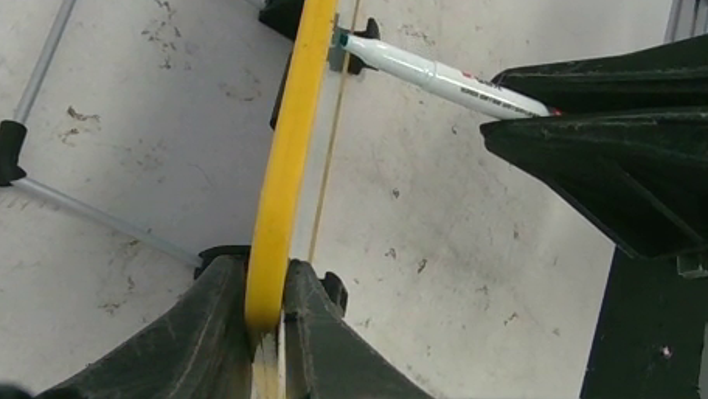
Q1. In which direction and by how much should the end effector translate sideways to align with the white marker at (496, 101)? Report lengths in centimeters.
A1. 7.1 cm to the right

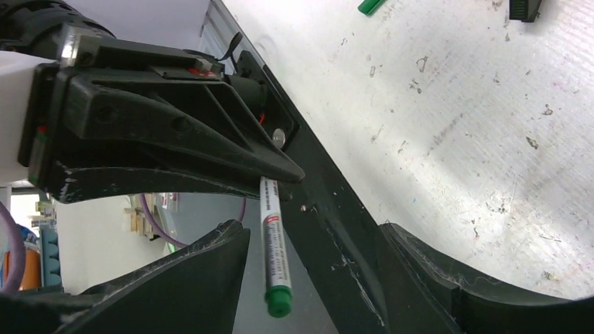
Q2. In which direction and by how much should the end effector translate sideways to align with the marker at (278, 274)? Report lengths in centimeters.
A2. 1.3 cm to the left

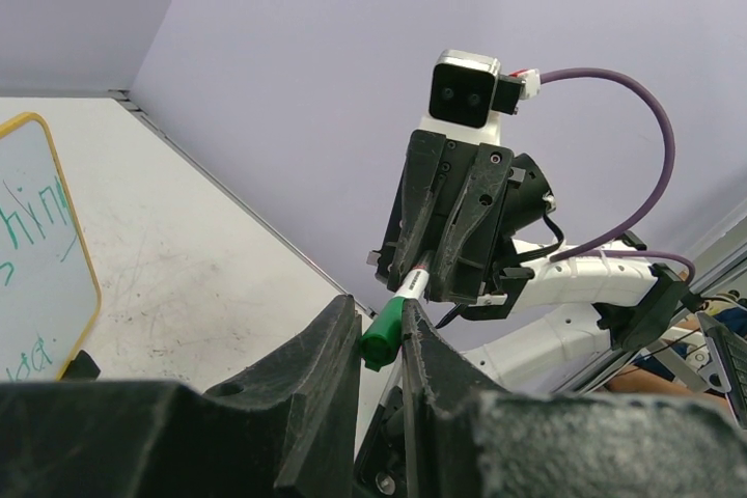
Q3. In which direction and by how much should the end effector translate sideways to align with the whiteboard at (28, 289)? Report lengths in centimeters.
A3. 28.5 cm to the left

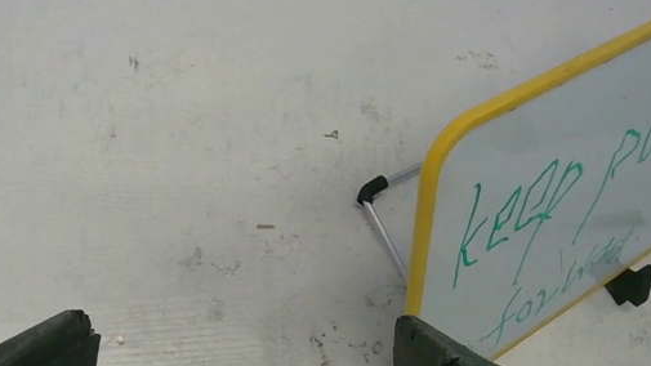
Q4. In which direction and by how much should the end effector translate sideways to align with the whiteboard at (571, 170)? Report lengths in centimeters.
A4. 15.4 cm to the right

